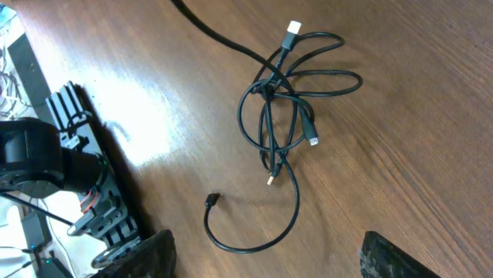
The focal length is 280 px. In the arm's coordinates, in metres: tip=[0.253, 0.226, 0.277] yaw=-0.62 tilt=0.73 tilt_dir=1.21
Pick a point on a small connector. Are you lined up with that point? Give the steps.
Small connector: at (287, 44)
Where the gripper would land, going straight down: (318, 232)
Error right in the picture ≈ -0.031 m
Error up in the picture ≈ 0.263 m
Picture right, in the arm's axes = (cos(yaw), sin(yaw)) = (cos(-0.62), sin(-0.62)) = (0.814, -0.581)
Picture up, in the arm's axes = (-sin(yaw), cos(yaw)) = (0.581, 0.814)
Move = error right × picture right + error up × picture up = -0.031 × (0.814, -0.581) + 0.263 × (0.581, 0.814) = (0.128, 0.232) m
New position = tip + move = (0.253, 0.226) + (0.128, 0.232) = (0.381, 0.458) m
Distance to move = √(0.128² + 0.232²) = 0.265 m
Lined up (within 0.02 m)? 0.265 ≥ 0.02, so no
